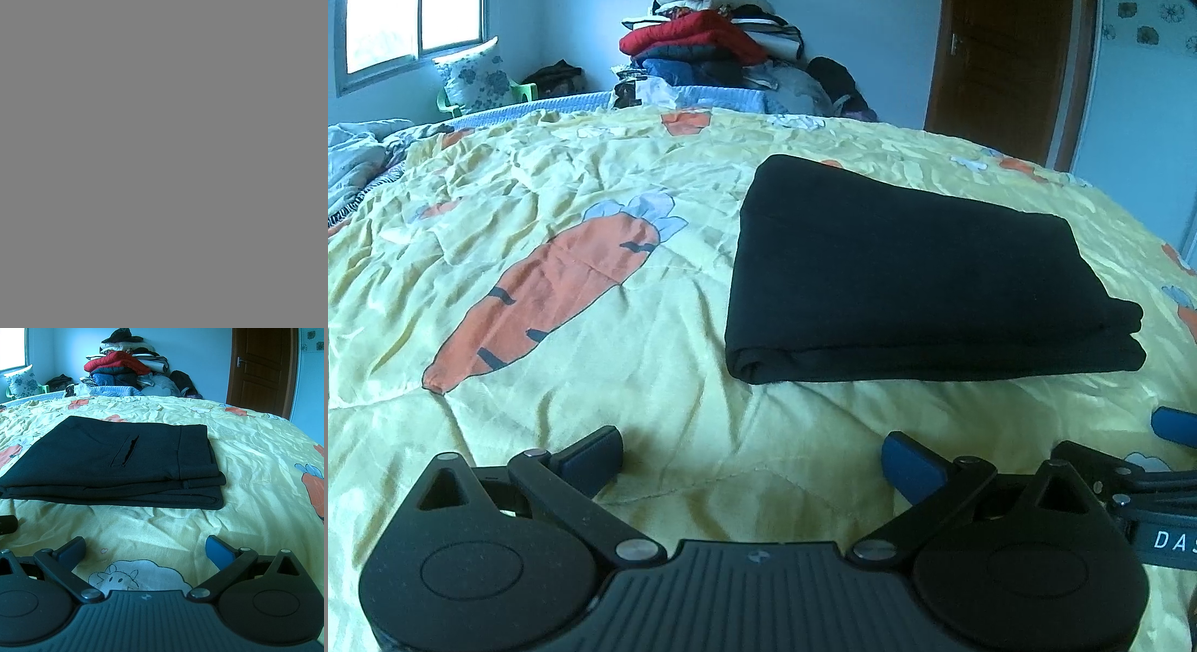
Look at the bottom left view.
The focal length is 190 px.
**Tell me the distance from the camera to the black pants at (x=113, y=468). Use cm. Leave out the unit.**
19.8

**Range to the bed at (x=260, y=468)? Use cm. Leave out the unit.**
25.6

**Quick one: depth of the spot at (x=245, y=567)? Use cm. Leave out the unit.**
7.2

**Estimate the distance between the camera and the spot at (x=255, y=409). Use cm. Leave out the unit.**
208.0

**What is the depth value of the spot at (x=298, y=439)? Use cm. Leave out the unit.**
40.6

